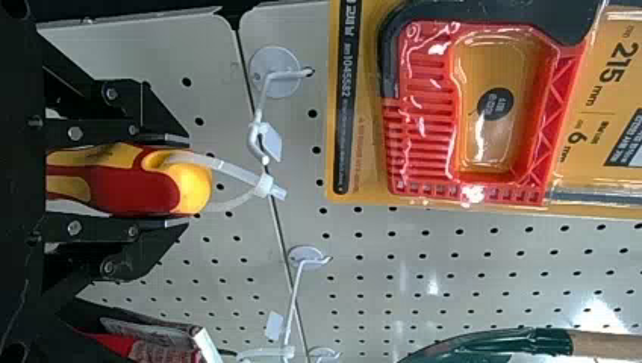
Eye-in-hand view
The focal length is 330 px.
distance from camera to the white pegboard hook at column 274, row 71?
About 0.211 m
